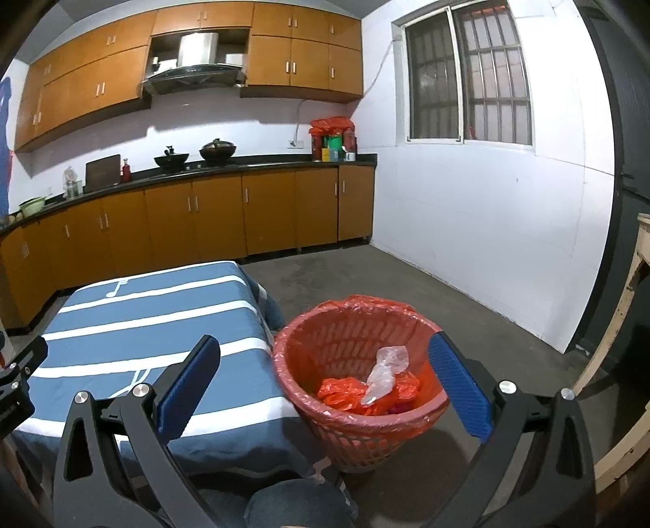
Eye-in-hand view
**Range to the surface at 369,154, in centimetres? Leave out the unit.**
211.5

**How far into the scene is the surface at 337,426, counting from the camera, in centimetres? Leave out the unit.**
23.7

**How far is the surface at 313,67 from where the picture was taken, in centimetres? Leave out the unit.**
170.2

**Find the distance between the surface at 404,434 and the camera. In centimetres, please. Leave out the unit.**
22.6

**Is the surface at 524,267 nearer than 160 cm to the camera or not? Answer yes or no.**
yes

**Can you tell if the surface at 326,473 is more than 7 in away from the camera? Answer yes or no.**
yes

